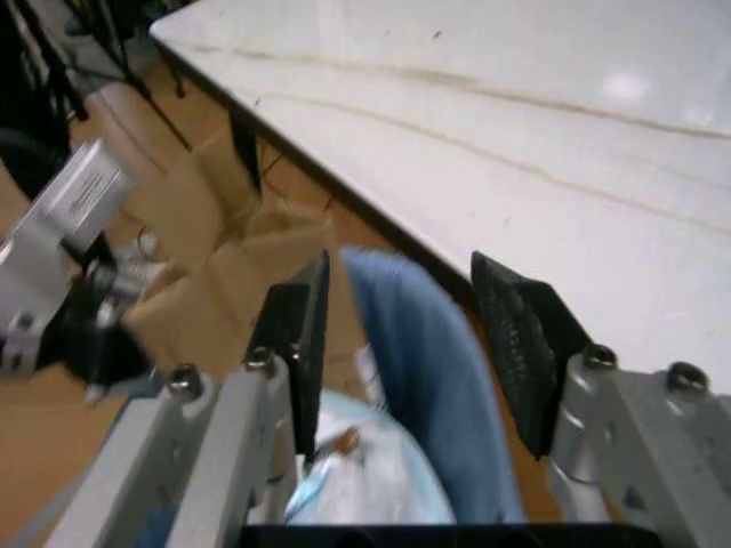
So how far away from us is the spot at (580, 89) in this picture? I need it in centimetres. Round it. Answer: 49 cm
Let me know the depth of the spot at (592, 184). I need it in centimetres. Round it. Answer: 39 cm
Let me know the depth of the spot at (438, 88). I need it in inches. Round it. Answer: 21 in
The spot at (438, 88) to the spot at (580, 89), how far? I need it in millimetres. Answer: 190 mm
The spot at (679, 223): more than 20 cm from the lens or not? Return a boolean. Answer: True
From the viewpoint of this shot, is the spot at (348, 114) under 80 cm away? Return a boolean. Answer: True
